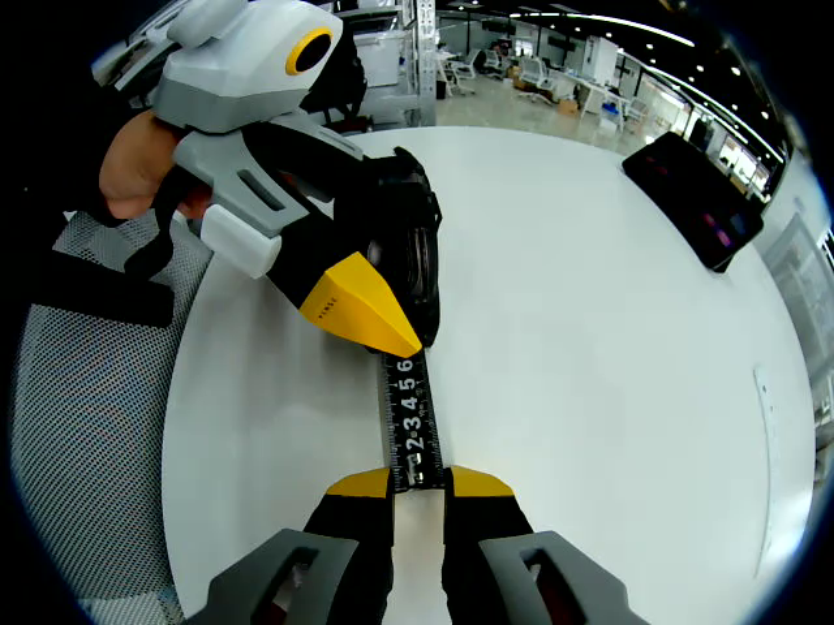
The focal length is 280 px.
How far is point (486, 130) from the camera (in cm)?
34.1
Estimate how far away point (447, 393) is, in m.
0.150
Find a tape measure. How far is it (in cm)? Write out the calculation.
Pixel: (409, 423)
Edge pixels: (383, 425), (434, 417)
Apparent span = sqrt((434 - 383)^2 + (425 - 417)^2) = 52 px
Physical span: about 2.3 cm
Distance = focal length * physical span / apparent span = 280 * 2.3 / 52 = 12.4 cm
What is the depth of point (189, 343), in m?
0.170
